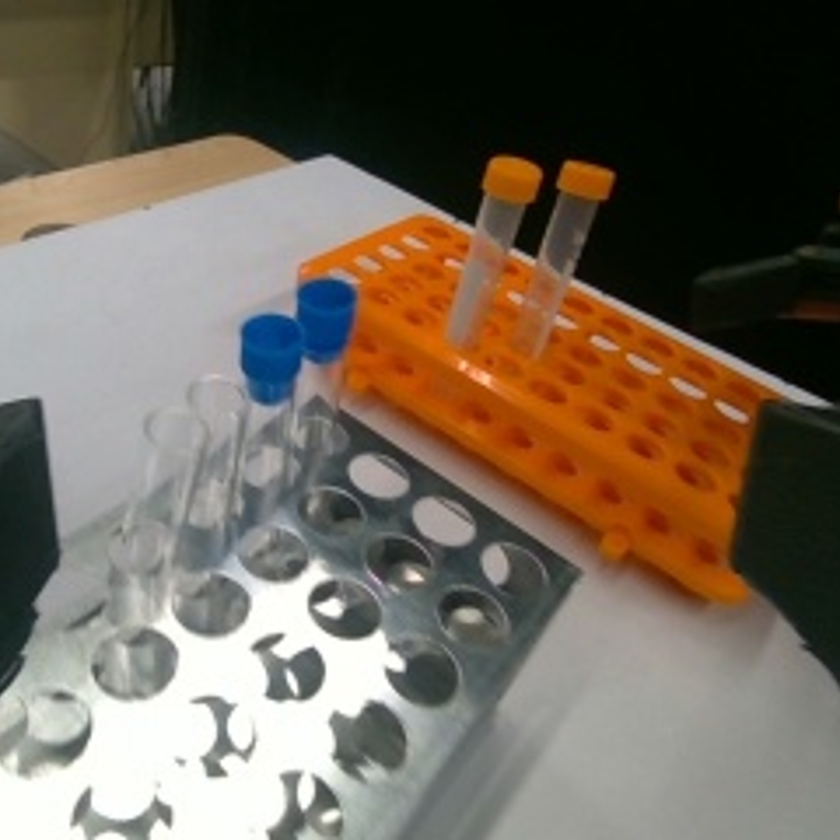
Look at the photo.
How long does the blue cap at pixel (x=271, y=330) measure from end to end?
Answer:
2.1 centimetres
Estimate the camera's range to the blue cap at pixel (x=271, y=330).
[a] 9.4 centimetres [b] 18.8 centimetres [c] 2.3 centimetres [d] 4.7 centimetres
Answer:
b
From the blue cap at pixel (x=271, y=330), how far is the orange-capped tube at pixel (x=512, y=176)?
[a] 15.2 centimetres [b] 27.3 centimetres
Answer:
a
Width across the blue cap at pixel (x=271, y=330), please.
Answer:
1.4 centimetres
